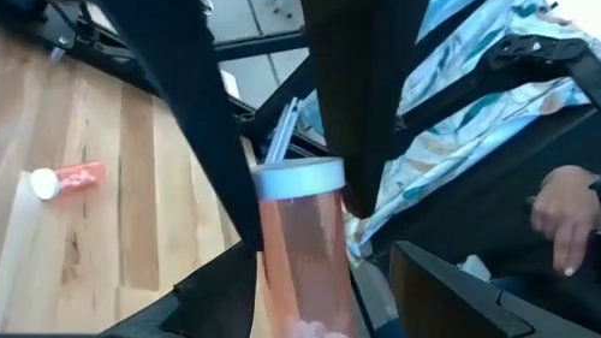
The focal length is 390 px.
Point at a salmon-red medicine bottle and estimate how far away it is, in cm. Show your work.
Location: (303, 279)
Edge pixels: (268, 286), (348, 278)
Apparent size = sqrt((348 - 268)^2 + (286 - 278)^2) = 80 px
Real size: about 2.2 cm
Depth = focal length * real size / apparent size = 390 * 2.2 / 80 = 10.7 cm
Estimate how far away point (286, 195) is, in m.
0.10
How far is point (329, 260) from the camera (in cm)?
10.3
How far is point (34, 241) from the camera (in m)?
0.32
